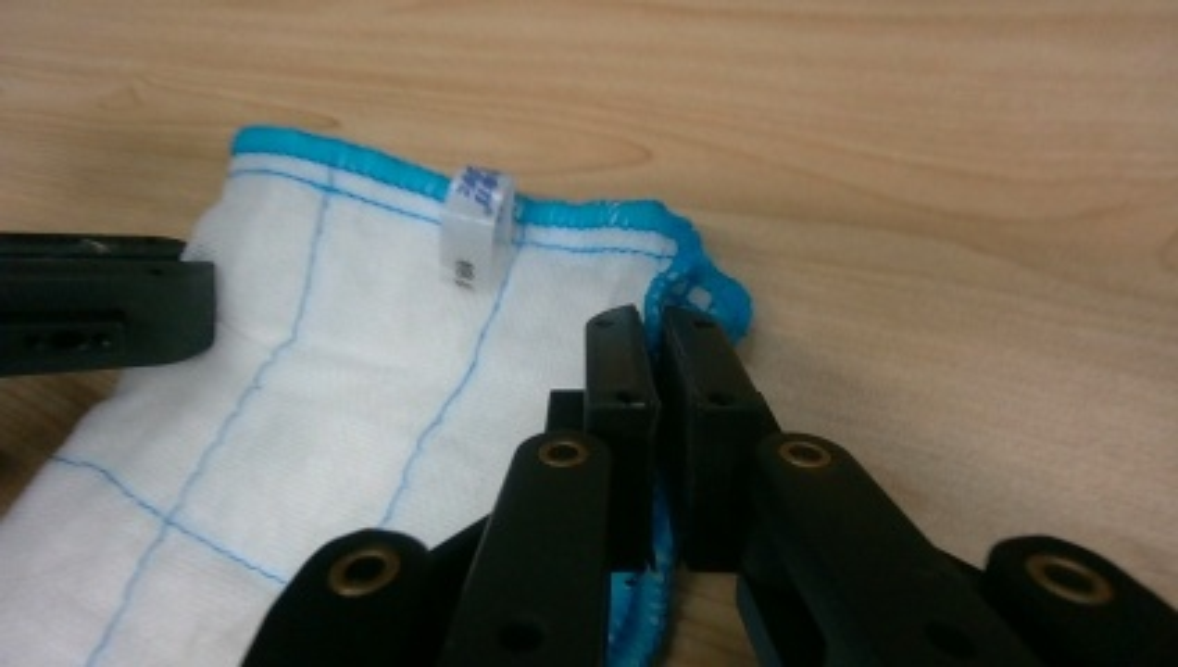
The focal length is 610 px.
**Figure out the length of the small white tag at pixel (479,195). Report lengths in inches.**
It measures roughly 0.9 inches.

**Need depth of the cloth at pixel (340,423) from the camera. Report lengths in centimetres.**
I'd estimate 11.7 centimetres.

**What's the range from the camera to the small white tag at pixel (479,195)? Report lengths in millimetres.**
Maybe 111 millimetres.

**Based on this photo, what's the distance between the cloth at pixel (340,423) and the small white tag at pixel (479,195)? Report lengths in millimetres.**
~52 millimetres

